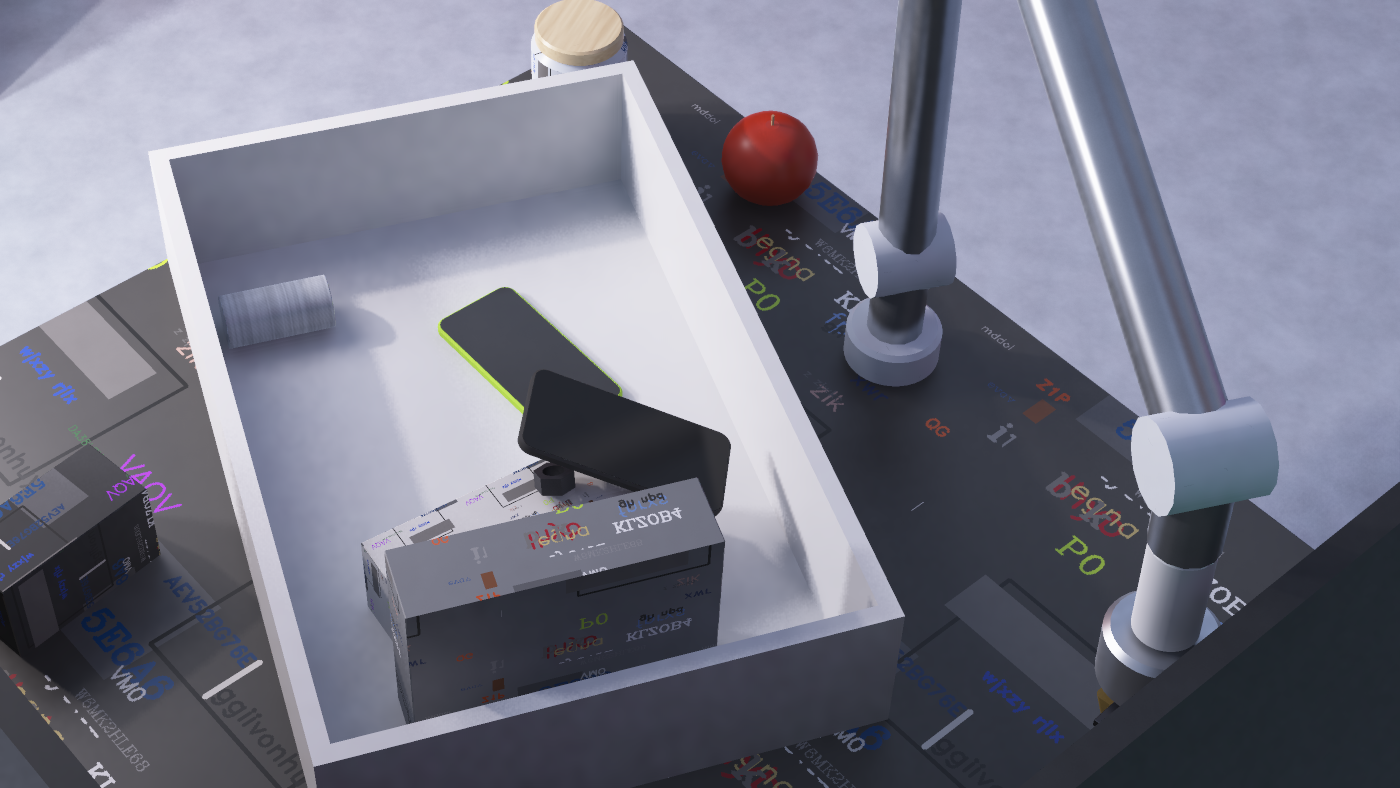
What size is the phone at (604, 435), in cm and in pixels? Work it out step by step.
Physical size ≈ 15.7 cm
Edge pixels: (524, 407), (726, 478)
Size in the image = √((726 − 524)² + (478 − 407)²) = 214 px
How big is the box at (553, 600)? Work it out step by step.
Physical size ≈ 22.2 cm
Edge pixels: (393, 638), (723, 560)
Size in the image = √((723 − 393)² + (638 − 560)²) = 339 px
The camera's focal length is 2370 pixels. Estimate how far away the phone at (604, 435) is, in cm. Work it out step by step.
Depth = focal length × physical size / size in the image = 2370 × 15.7 / 214 = 173.9 cm
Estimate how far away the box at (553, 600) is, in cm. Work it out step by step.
Depth = focal length × physical size / size in the image = 2370 × 22.2 / 339 = 155.2 cm
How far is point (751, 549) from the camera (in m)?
1.764
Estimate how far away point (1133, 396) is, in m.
2.759
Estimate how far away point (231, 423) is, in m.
1.674
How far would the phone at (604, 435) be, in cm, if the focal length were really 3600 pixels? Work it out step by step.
Depth = focal length × physical size / size in the image = 3600 × 15.7 / 214 = 264.1 cm
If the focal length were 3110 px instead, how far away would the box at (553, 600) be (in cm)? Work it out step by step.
Depth = focal length × physical size / size in the image = 3110 × 22.2 / 339 = 203.7 cm
